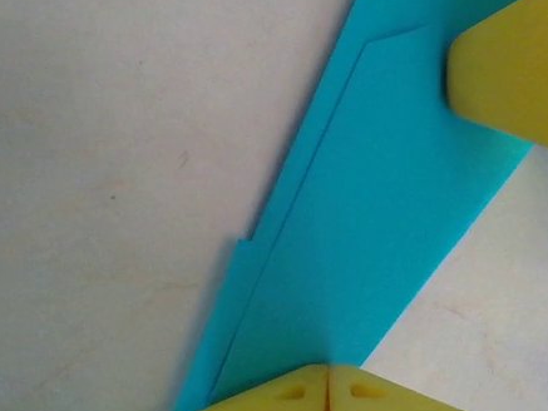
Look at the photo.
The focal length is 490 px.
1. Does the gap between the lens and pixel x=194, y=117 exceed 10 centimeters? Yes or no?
No
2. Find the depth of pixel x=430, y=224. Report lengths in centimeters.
About 10.4 centimeters
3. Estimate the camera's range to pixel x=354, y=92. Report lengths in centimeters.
About 8.7 centimeters
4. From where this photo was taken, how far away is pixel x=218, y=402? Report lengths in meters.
About 0.077 meters
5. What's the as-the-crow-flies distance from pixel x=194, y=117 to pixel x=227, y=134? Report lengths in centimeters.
About 0.6 centimeters
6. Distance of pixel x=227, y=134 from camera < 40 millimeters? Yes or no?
No
